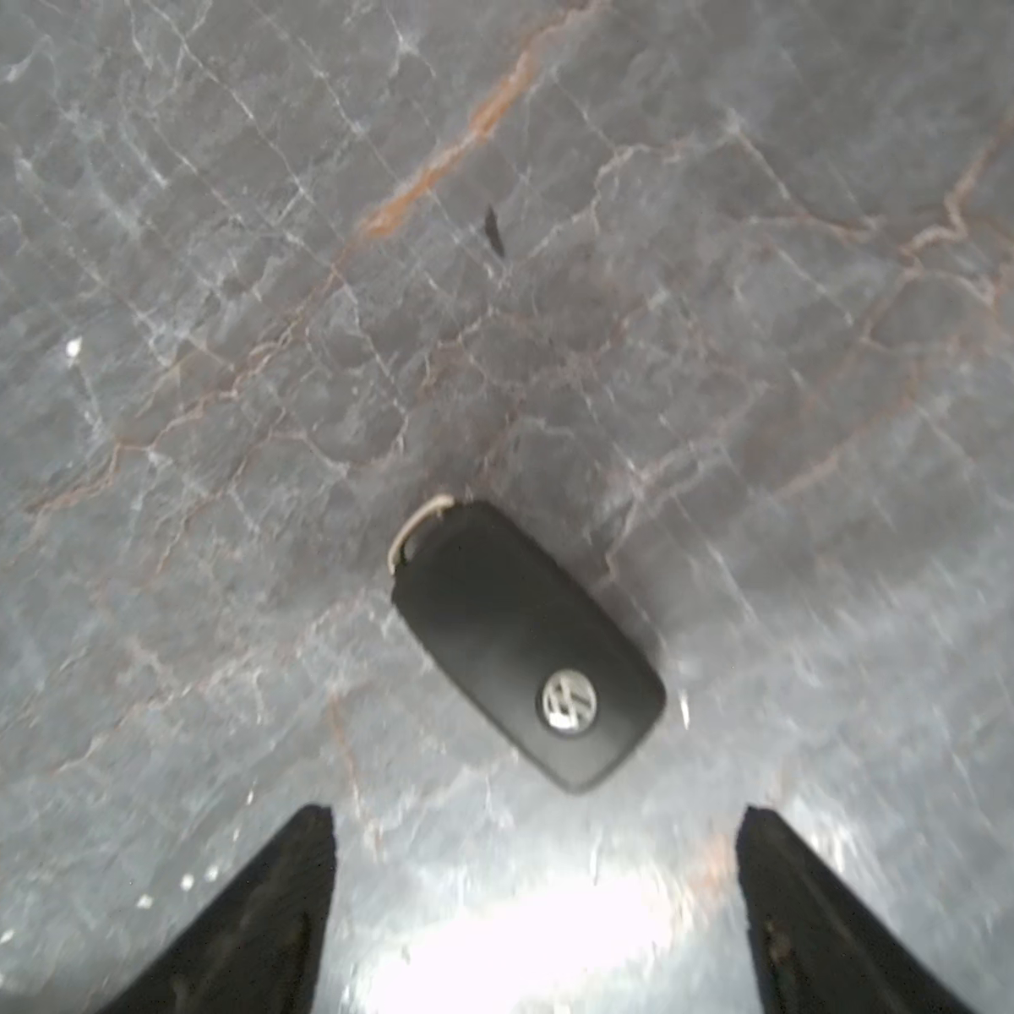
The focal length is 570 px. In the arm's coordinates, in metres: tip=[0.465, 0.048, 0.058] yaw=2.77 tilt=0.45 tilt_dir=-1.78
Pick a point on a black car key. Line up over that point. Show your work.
Black car key: at (526, 640)
Where the gripper would land: (557, 756)
Gap right in the picture: about -0.007 m
Gap up in the picture: about 0.023 m
Picture right, in the arm's axes = (cos(yaw), sin(yaw)) = (cos(2.77), sin(2.77)) = (-0.932, 0.363)
Picture up, in the arm's axes = (-sin(yaw), cos(yaw)) = (-0.363, -0.932)
Move = gap right * picture right + gap up * picture up = -0.007 * (-0.932, 0.363) + 0.023 * (-0.363, -0.932) = (-0.002, -0.024) m
New position = tip + move = (0.465, 0.048) + (-0.002, -0.024) = (0.463, 0.024) m
Distance to move = sqrt((-0.002)^2 + (-0.024)^2) = 0.024 m
Lined up before the move (within 0.02 m)? 0.024 >= 0.02, so no
